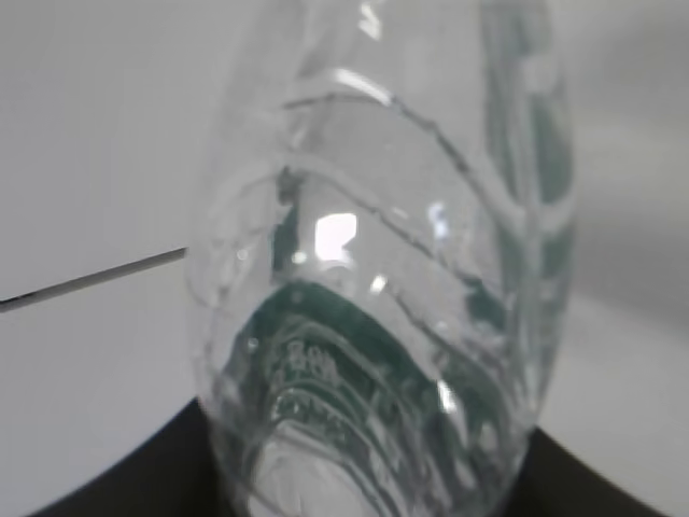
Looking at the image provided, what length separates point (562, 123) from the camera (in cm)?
26.7

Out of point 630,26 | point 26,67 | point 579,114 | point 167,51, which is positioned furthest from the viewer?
point 167,51

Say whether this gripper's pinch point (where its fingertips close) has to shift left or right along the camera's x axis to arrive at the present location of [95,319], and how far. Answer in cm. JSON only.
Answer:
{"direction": "left", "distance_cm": 16.7}

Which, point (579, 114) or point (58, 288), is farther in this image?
point (58, 288)

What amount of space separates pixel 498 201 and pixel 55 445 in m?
0.322

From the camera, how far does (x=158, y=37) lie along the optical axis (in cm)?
35.3

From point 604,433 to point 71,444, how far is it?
334 mm

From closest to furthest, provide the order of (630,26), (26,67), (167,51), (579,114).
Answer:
(630,26) → (579,114) → (26,67) → (167,51)

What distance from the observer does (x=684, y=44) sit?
212 millimetres

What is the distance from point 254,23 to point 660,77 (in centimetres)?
26.8

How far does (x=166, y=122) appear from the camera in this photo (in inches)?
14.22

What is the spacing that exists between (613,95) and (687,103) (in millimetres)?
33

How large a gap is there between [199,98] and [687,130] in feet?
0.954

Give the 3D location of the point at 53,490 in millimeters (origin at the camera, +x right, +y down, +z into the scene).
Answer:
(-194, 167, 356)

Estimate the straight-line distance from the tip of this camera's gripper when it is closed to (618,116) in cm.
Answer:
19.5

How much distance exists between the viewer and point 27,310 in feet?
1.094

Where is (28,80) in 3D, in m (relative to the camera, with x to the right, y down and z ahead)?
(-0.186, -0.095, 0.316)

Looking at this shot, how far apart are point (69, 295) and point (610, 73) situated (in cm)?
33.3

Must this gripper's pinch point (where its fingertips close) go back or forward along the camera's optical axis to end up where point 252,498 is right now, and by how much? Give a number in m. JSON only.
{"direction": "back", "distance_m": 0.052}

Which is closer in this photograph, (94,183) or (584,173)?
(584,173)

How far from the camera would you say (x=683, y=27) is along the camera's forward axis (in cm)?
21.0

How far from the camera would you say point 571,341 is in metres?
0.301

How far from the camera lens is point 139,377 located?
0.375m

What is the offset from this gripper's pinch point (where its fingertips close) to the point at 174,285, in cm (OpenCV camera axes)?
(-12.3, 0.1, 25.8)

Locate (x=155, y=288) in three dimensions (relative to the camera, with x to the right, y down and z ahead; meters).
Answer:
(-0.132, 0.033, 0.372)

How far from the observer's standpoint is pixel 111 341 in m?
0.361

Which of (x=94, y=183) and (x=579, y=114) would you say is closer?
(x=579, y=114)
